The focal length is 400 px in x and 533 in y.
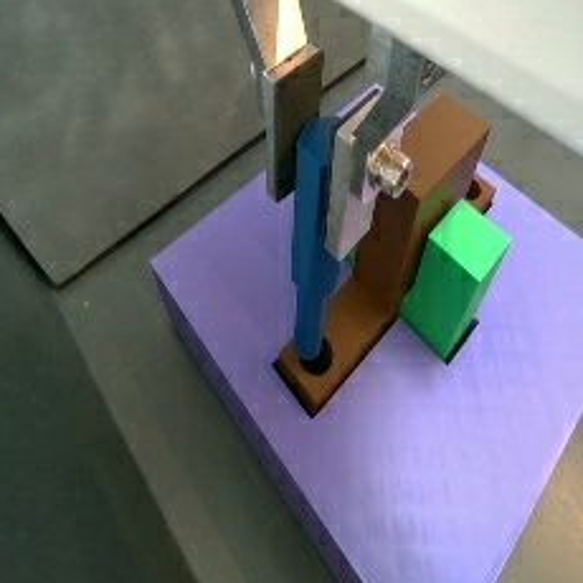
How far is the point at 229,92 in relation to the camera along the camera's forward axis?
375 millimetres

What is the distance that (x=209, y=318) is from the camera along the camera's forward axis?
242 millimetres

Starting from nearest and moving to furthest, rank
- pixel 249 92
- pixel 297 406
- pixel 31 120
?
pixel 297 406 < pixel 31 120 < pixel 249 92

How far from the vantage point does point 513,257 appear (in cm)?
26.3

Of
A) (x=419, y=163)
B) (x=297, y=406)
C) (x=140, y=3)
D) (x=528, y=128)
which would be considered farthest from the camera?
(x=528, y=128)

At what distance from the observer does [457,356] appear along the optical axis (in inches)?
9.04

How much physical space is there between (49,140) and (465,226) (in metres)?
0.302

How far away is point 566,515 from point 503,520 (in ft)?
0.281

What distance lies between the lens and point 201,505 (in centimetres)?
24.5

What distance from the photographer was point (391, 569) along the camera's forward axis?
0.594 ft

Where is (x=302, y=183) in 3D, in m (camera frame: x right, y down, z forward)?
(0.004, -0.028, 0.136)

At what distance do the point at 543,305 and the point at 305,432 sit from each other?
0.530ft

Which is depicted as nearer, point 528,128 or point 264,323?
point 264,323

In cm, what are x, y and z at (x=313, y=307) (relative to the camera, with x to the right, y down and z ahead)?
(0.9, 0.5, 17.5)

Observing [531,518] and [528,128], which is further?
[528,128]

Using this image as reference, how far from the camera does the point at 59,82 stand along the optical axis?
0.305m

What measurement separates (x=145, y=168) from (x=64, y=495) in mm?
223

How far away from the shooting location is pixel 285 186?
14.3cm

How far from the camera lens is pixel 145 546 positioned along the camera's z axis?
0.206 m

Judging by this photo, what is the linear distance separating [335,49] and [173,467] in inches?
14.21

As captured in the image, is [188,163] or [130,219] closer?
[130,219]

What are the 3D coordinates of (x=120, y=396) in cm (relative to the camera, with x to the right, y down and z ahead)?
(-11.9, 5.5, 27.7)

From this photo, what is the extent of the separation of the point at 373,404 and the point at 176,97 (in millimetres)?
266
